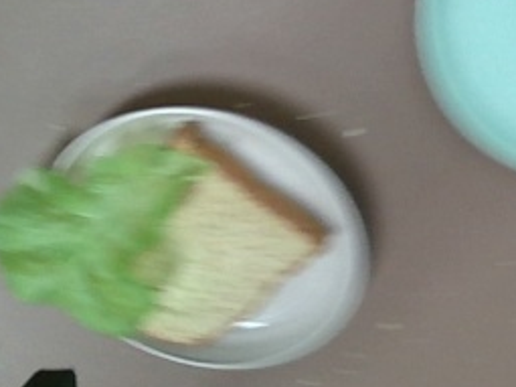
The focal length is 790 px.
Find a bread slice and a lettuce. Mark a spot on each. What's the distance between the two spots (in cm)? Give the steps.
Bread slice: at (237, 236), depth ≈ 48.3 cm
Lettuce: at (75, 244), depth ≈ 48.6 cm
Gap in the image plane ≈ 10.2 cm
Depth gap = 48.6 - 48.3 = 0.3 cm
Straight-line distance = √(gap in the image plane² + depth gap²) = √(10.2² + 0.3²) = 10.2 cm
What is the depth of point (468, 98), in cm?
42.8
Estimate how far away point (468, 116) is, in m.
0.427
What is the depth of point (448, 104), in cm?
44.6
